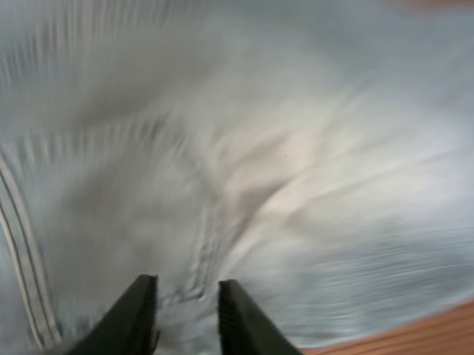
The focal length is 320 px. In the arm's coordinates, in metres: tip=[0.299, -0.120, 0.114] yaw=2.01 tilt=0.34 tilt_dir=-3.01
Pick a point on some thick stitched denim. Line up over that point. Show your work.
Thick stitched denim: at (198, 142)
Spot straight below the gripper: (169, 203)
Error right in the picture: about 0.019 m
Error up in the picture: about 0.041 m
Picture right, in the arm's axes = (cos(yaw), sin(yaw)) = (cos(2.01), sin(2.01)) = (-0.425, 0.905)
Picture up, in the arm's axes = (-sin(yaw), cos(yaw)) = (-0.905, -0.425)
Move = error right * picture right + error up * picture up = 0.019 * (-0.425, 0.905) + 0.041 * (-0.905, -0.425) = (-0.045, 0.000) m
New position = tip + move = (0.299, -0.120) + (-0.045, 0.000) = (0.254, -0.120) m
Length of the move = sqrt((-0.045)^2 + 0.000^2) = 0.045 m
Lined up before the move (within 0.02 m)? 0.045 >= 0.02, so no
